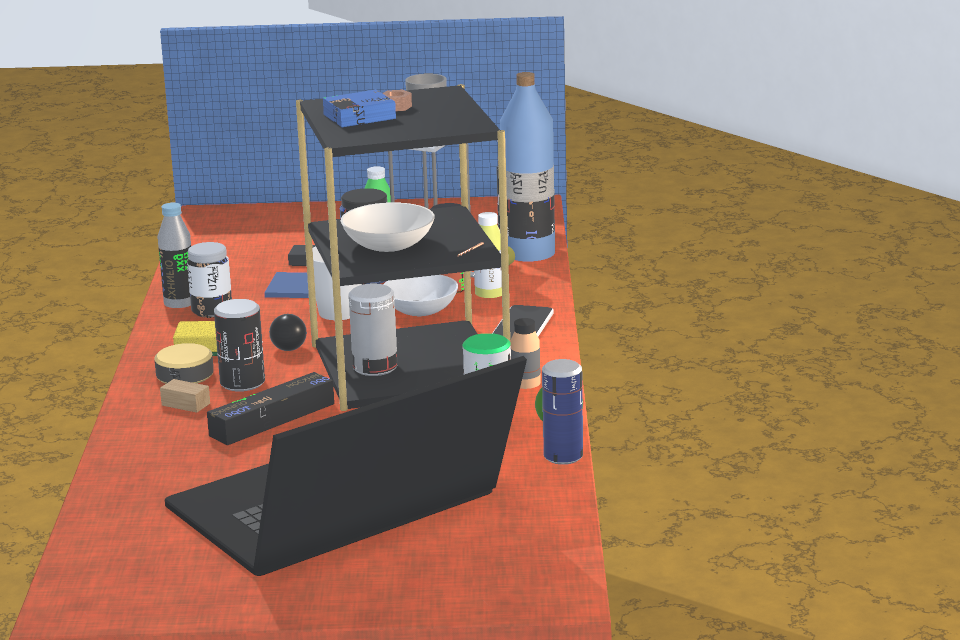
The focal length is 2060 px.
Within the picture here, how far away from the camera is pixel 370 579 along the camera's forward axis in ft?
8.15

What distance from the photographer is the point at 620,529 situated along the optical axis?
4.20 metres

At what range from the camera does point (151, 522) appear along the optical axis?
263.6 centimetres

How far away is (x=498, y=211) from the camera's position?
3.59 m

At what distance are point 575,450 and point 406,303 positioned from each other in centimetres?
56.0

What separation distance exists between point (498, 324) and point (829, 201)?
3.02 m

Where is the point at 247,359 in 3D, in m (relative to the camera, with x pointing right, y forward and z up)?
(-0.336, 2.984, -0.057)

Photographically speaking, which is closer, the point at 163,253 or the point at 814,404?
the point at 163,253

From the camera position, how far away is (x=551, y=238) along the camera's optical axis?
3.47 meters

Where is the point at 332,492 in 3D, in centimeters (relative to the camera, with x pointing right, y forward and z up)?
(-17.7, 248.0, -20.7)

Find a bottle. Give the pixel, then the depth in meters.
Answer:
(529,172), 3.401 meters

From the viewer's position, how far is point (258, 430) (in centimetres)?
286.8

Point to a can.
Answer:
(562, 411)

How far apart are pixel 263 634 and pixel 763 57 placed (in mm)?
4386

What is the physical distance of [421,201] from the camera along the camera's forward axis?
3.76 meters

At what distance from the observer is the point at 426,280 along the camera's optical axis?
3.31 metres

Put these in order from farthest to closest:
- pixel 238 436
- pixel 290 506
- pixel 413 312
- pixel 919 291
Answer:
1. pixel 919 291
2. pixel 413 312
3. pixel 238 436
4. pixel 290 506

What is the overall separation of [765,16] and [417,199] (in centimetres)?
289.8

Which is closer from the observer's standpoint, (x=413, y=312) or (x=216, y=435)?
(x=216, y=435)
